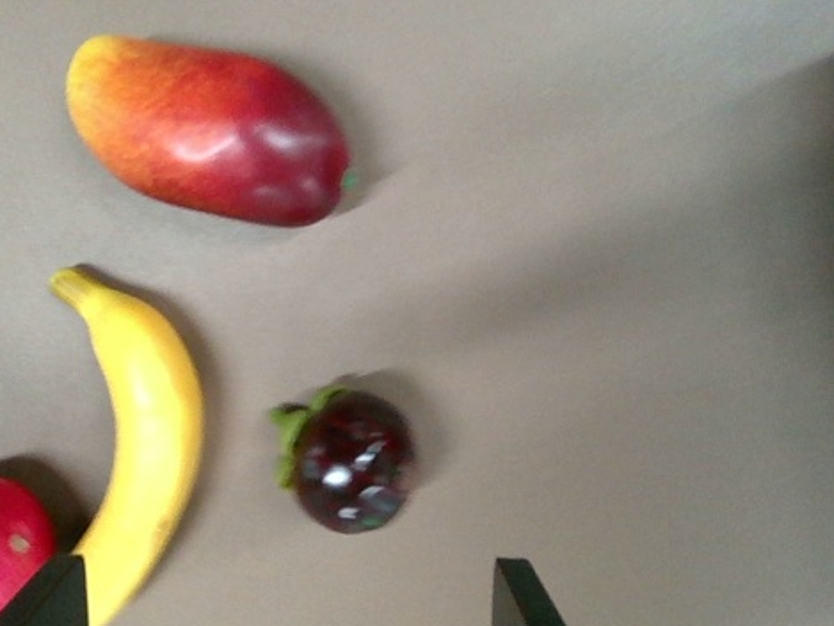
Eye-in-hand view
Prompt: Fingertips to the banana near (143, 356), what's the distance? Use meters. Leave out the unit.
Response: 0.171

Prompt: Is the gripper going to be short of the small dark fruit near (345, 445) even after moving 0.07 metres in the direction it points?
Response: yes

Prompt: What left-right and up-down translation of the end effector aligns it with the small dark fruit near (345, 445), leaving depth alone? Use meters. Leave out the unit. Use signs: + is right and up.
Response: 0.015, 0.005

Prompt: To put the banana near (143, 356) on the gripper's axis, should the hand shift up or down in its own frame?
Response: up

